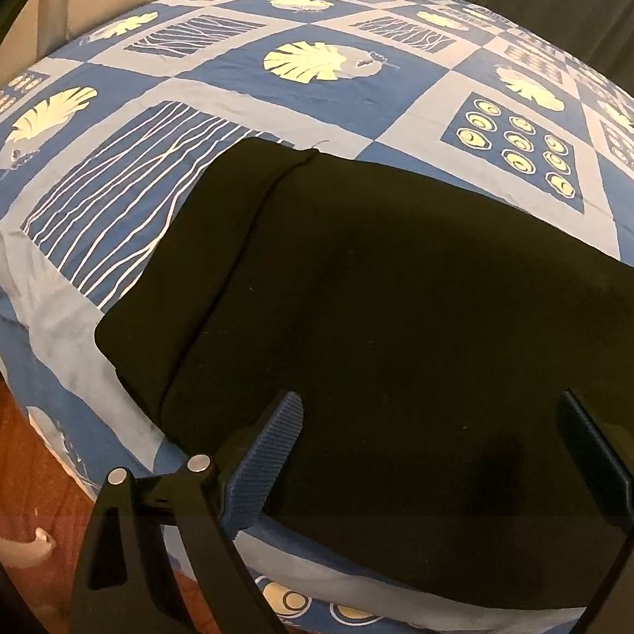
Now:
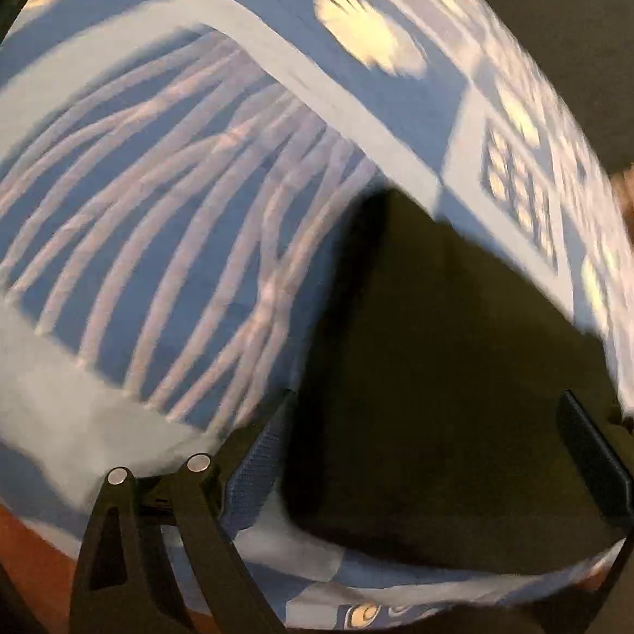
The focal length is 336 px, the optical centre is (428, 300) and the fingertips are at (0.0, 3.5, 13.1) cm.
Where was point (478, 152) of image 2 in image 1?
[447, 117]
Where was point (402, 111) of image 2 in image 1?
[341, 104]
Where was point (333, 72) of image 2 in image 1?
[267, 96]
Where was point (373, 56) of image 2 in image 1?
[316, 76]
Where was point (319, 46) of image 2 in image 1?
[258, 85]
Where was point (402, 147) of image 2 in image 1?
[330, 126]
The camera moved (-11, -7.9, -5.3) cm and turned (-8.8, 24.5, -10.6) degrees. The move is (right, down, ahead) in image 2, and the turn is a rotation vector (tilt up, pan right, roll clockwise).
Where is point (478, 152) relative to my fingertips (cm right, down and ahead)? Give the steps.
Match in image 1: (447, 117)
Lens distortion: noticeable, but triangulation still works here
Corrected for the turn = (447, 117) rotated by (8.8, -24.5, 10.6) degrees = (338, 25)
Disparity in x = 338 - 478 = -140 px
Pixels from centre = 338 - 428 = -90 px
Depth = (focal length · move right - pixels from centre · move ahead) / disparity = (336 · (-11) - (-90) · (-5.3)) / (-140) = (-3696 - 477) / (-140) = -4173 / (-140) = 29.8 cm
Right of the camera ≈ 4.8 cm
Down from the camera ≈ -14.3 cm
From the fingertips = (right, down, depth) - fingertips = (4.8, -14.3, 29.8) - (0.0, 3.5, 13.1) = (4.8, -17.8, 16.7) cm
Would the fingertips close on that exact spot? no
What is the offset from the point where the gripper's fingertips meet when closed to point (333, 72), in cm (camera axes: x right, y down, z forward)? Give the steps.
Match in image 1: (267, 96)
Lens distortion: too large to triangulate
Estimated depth ≈ 17.4 cm
Right of the camera ≈ -6.1 cm
Down from the camera ≈ -14.7 cm
From the fingertips = (right, down, depth) - fingertips = (-6.1, -14.7, 17.4) - (0.0, 3.5, 13.1) = (-6.1, -18.2, 4.3) cm
Would the fingertips close on that exact spot? no
